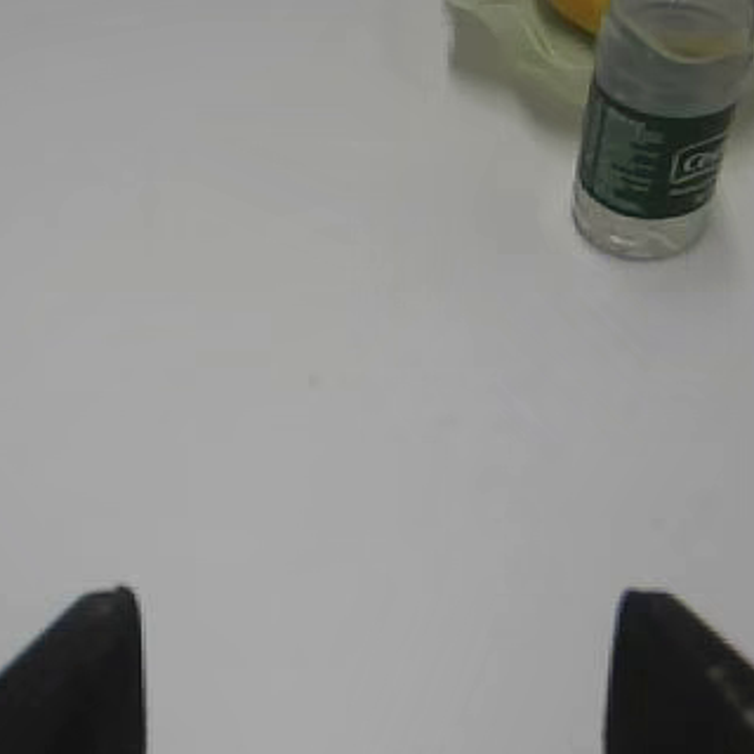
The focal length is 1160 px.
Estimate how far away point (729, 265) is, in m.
0.499
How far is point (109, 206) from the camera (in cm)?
53.4
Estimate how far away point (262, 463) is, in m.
0.433
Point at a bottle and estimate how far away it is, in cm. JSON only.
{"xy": [679, 27], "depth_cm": 42.7}
